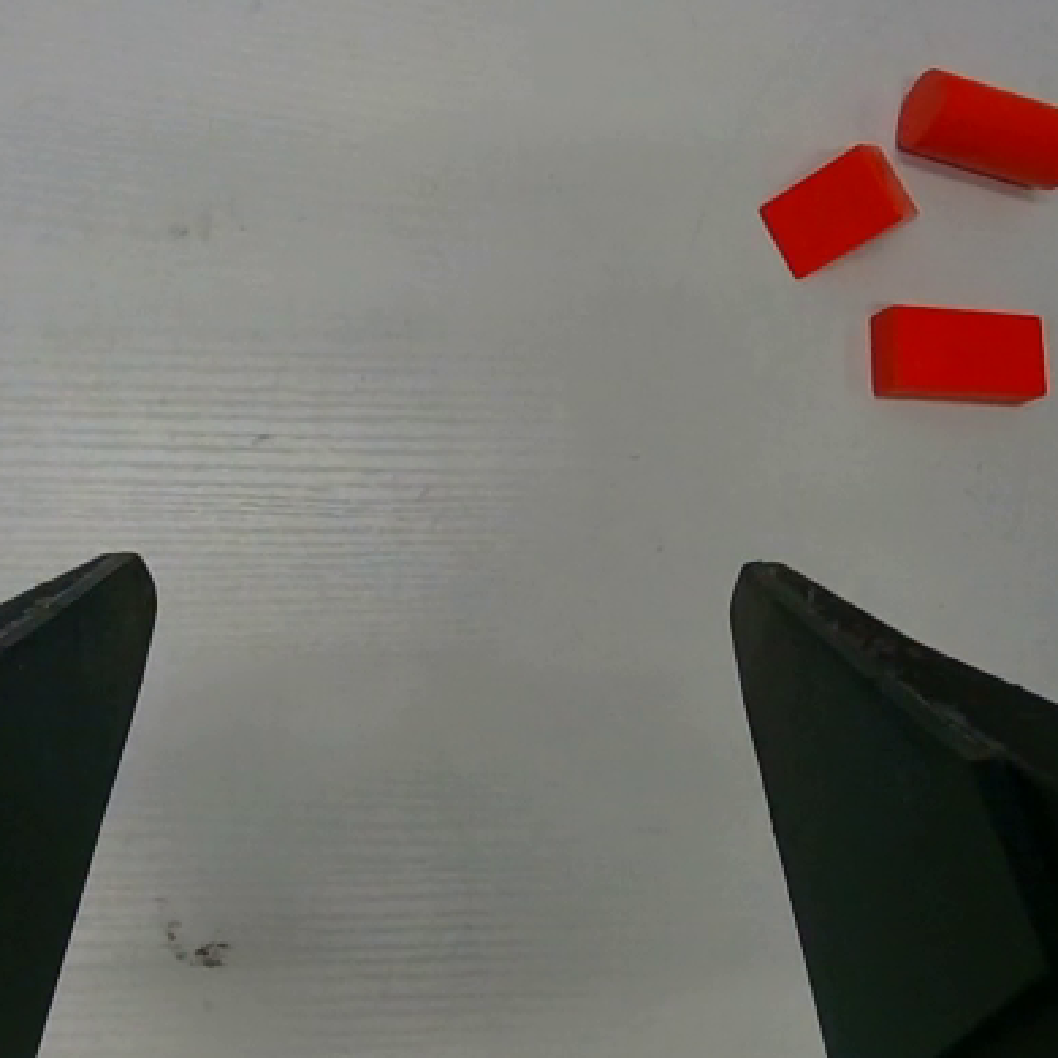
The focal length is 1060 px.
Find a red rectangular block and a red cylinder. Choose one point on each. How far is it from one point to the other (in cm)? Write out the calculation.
Red rectangular block: at (969, 356), depth ≈ 30.9 cm
Red cylinder: at (988, 131), depth ≈ 31.1 cm
Offset in the image plane ≈ 6.7 cm
Depth offset = 31.1 − 30.9 = 0.2 cm
Total distance = √(offset in the image plane² + depth offset²) = √(6.7² + 0.2²) = 6.7 cm
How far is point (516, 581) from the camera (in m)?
0.288
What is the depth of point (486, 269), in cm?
29.8
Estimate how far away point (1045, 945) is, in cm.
6.9
